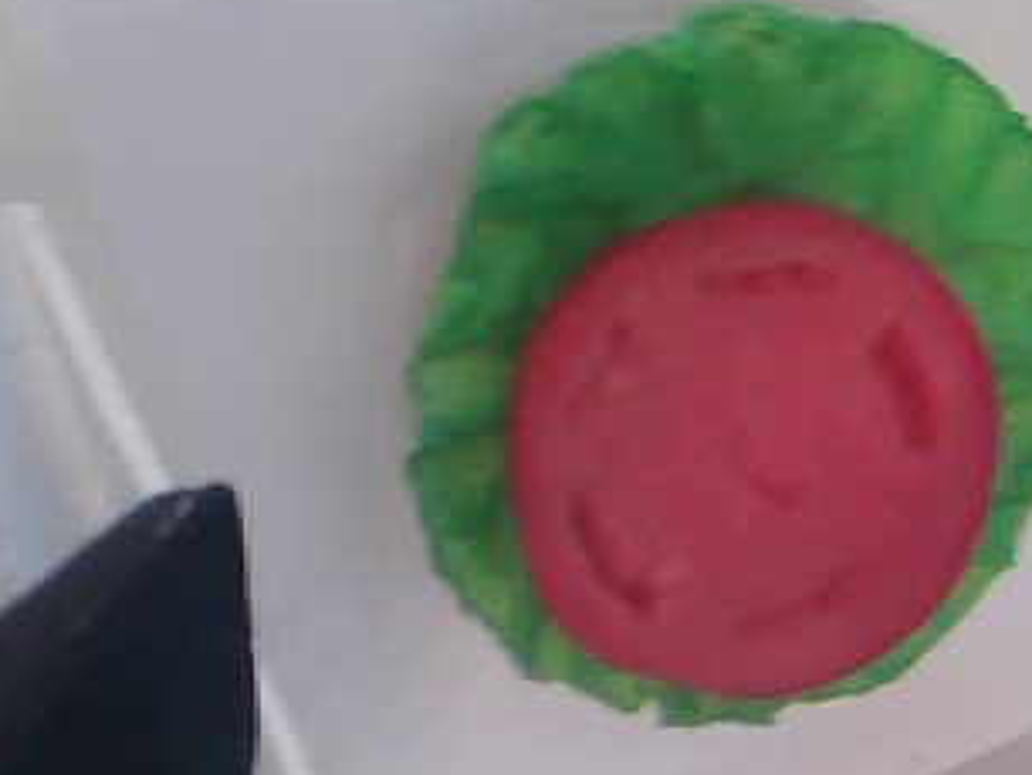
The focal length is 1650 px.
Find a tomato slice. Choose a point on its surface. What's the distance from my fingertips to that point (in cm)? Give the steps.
Where the fingertips would meet: pixel (712, 557), depth ~ 12.1 cm
Tomato slice: pixel (756, 424), depth ~ 26.1 cm
Forward = object depth - fingertip depth = 26.1 - 12.1 = 14.0 cm
Right of the fingertips ~ 0.8 cm
Down from the fingertips ~ 1.1 cm
Distance = sqrt(forward**2 + right**2 + down**2) = sqrt(14.0**2 + 0.8**2 + 1.1**2) = 14.1 cm
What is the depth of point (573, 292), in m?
0.253
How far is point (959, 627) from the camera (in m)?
0.321
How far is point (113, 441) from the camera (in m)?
0.256
